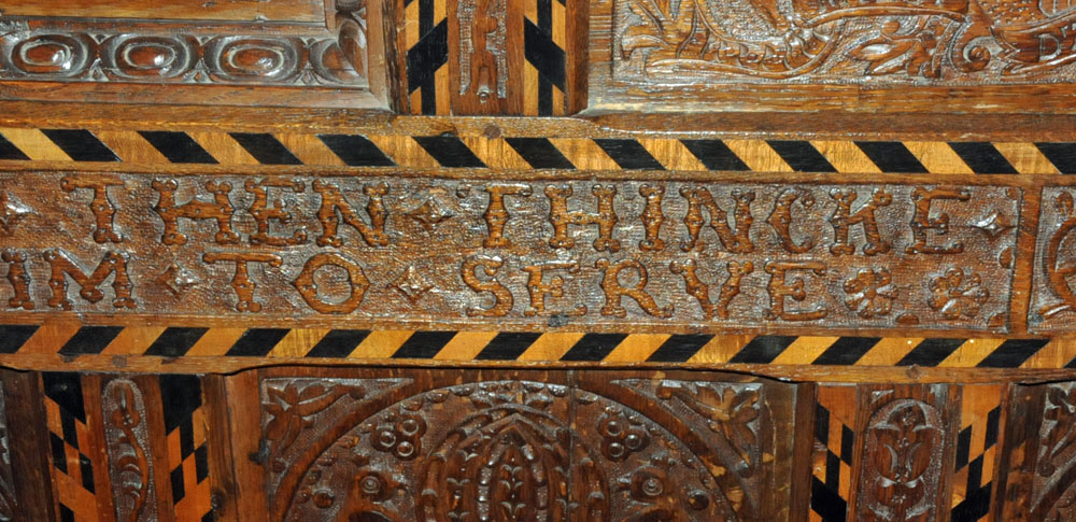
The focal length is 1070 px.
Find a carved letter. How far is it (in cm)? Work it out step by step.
Pixel: (89, 280)
Edge pixels: (52, 276), (132, 285)
Apparent size = √((132 − 52)² + (285 − 276)²) = 81 px
Physical size ≈ 5.0 cm
Depth = focal length × physical size / apparent size = 1070 × 5.0 / 81 = 66.0 cm
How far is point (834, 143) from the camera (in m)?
0.630
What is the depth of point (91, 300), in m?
0.661
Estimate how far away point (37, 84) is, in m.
0.642
